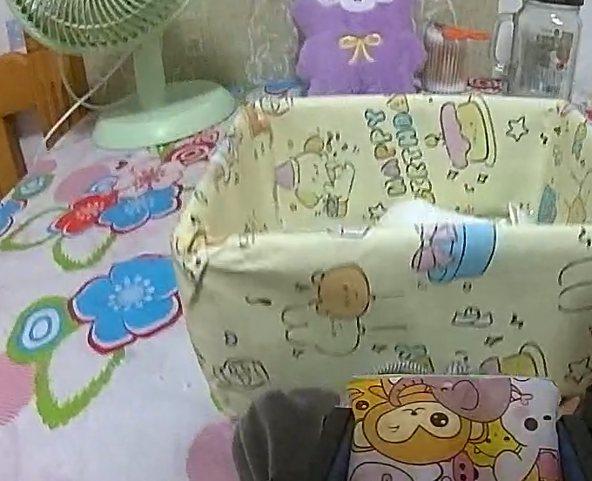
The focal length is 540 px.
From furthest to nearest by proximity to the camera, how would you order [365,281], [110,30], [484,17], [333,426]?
[484,17] → [110,30] → [365,281] → [333,426]

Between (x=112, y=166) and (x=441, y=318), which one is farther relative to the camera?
(x=112, y=166)

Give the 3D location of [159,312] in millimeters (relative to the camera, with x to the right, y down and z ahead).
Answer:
(-85, 42, 322)

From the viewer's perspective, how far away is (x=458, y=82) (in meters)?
0.610

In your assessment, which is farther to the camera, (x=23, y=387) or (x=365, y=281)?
(x=23, y=387)

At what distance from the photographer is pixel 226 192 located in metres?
0.247

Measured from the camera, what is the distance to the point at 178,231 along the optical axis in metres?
0.198

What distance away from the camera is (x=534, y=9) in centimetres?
50.4

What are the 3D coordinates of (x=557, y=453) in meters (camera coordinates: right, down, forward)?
(0.053, 0.045, 0.096)

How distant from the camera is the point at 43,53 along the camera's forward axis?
0.641 metres

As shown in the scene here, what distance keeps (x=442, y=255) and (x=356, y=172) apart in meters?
0.153

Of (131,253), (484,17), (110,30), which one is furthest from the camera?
(484,17)

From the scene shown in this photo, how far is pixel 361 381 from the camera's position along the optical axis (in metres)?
0.118

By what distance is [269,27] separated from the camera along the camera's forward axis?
66.8 centimetres

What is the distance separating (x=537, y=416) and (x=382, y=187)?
234 millimetres

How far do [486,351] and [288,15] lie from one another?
0.573 metres

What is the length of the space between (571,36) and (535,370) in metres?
0.455

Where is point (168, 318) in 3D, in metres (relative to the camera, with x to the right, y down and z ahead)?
(-0.078, 0.045, 0.316)

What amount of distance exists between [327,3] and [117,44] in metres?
0.230

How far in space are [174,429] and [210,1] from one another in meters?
0.571

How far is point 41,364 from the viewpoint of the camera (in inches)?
11.66

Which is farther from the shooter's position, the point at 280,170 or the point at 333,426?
the point at 280,170

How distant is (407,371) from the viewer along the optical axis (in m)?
0.206
